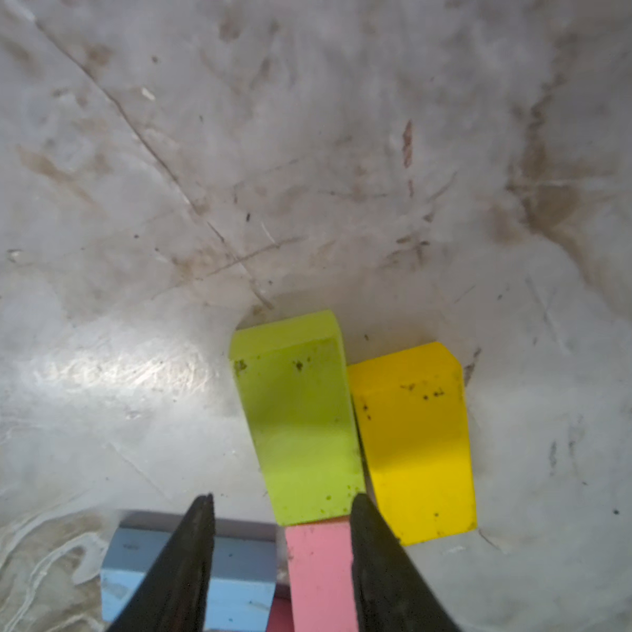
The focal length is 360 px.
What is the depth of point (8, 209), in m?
0.09
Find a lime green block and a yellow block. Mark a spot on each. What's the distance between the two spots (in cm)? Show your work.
Lime green block: pixel (288, 365), depth ~ 9.1 cm
Yellow block: pixel (408, 385), depth ~ 9.5 cm
Difference across the image ~ 3.3 cm
Depth difference = 9.5 - 9.1 = 0.4 cm
Total distance = sqrt(difference across the image**2 + depth difference**2) = sqrt(3.3**2 + 0.4**2) = 3.3 cm
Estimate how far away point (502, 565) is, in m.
0.15
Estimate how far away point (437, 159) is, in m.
0.09
